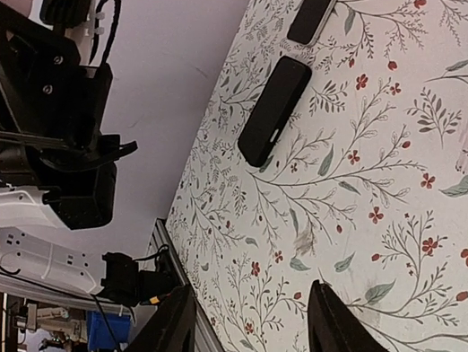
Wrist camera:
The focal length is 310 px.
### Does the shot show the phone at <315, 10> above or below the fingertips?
above

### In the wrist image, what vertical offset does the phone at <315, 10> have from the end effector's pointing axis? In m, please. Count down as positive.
-0.088

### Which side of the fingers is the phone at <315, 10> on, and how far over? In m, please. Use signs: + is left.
-0.094

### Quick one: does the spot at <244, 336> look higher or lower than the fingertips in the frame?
lower

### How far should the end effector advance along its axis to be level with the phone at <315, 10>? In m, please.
0.362

